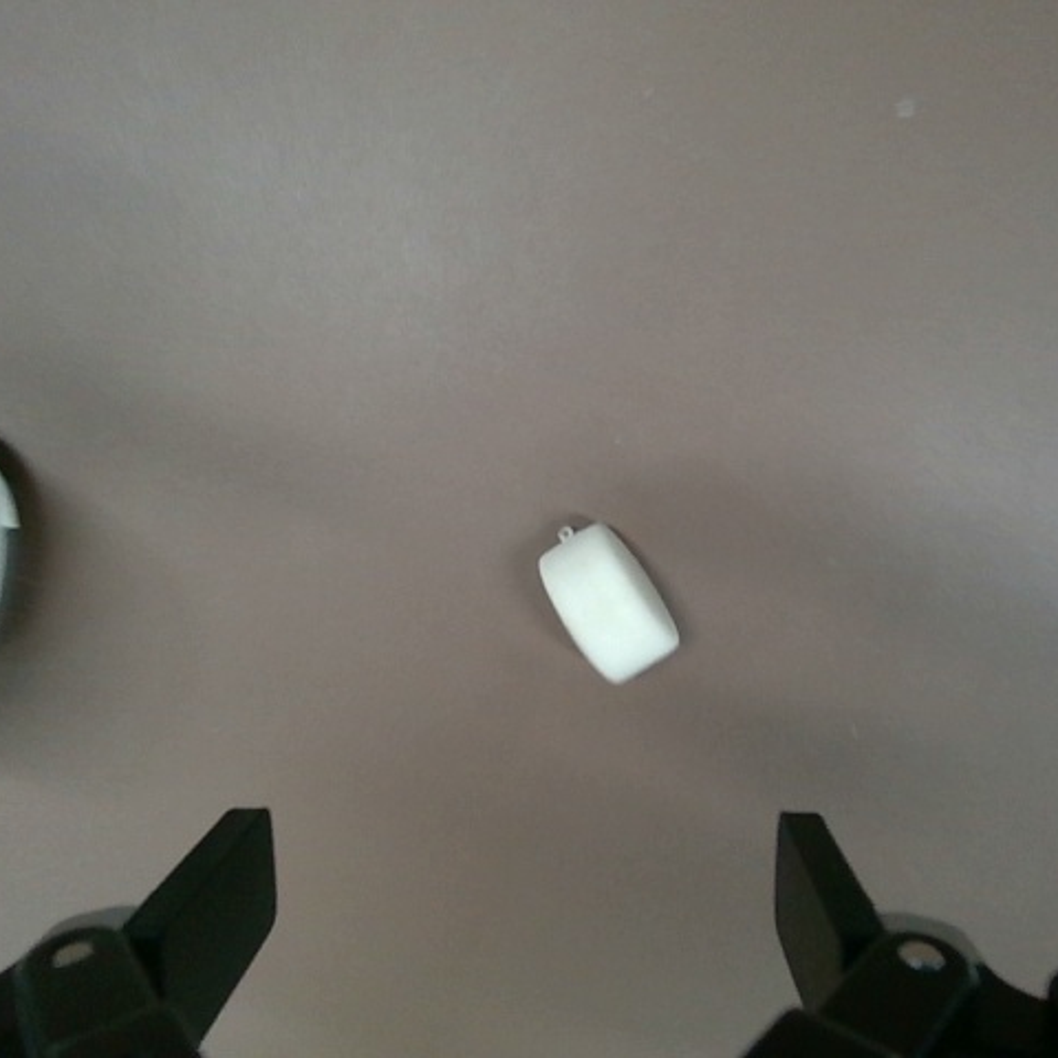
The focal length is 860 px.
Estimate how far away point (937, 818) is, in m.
0.400
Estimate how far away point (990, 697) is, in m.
0.388
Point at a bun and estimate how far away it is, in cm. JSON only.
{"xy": [609, 602], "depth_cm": 34.2}
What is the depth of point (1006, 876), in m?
0.405
